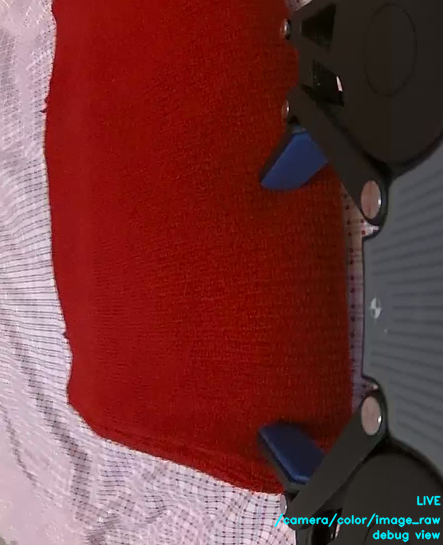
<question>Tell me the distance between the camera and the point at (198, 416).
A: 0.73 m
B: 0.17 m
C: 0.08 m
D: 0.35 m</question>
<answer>B</answer>
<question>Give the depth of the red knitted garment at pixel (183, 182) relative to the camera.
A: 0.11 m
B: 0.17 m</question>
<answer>B</answer>
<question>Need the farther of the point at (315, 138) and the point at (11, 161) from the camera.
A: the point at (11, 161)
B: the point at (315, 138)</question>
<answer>A</answer>
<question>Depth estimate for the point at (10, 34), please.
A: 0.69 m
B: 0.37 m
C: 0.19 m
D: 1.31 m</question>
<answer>B</answer>
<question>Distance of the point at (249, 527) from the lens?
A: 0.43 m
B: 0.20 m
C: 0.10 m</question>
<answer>B</answer>
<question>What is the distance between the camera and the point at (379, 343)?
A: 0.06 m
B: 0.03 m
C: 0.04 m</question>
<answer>A</answer>
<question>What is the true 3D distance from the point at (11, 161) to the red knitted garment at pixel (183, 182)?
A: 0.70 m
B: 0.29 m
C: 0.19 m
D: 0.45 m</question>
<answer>B</answer>
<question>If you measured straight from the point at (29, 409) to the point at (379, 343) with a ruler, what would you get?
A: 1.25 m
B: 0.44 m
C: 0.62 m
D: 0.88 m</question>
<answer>B</answer>
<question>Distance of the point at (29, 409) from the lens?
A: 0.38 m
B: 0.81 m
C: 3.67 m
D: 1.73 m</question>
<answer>A</answer>
